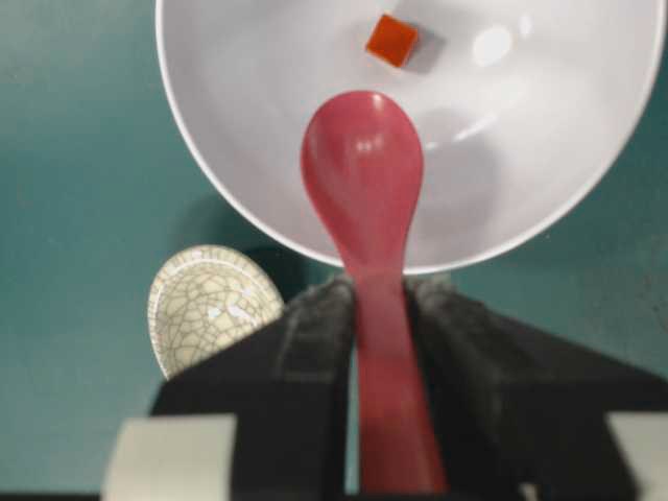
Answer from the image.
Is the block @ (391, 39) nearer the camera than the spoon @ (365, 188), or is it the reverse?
spoon

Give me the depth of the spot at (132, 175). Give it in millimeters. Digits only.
305

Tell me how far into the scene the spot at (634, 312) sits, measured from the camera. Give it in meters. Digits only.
0.272

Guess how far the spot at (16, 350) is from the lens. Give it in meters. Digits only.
0.340

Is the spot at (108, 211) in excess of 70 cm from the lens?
no

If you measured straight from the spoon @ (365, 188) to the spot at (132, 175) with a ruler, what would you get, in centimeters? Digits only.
16.0

